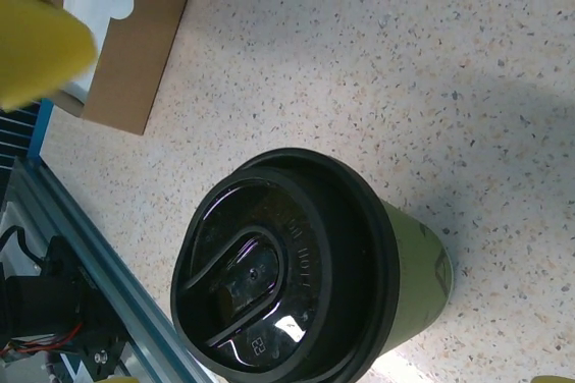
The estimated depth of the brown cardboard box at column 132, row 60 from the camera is 14 in.
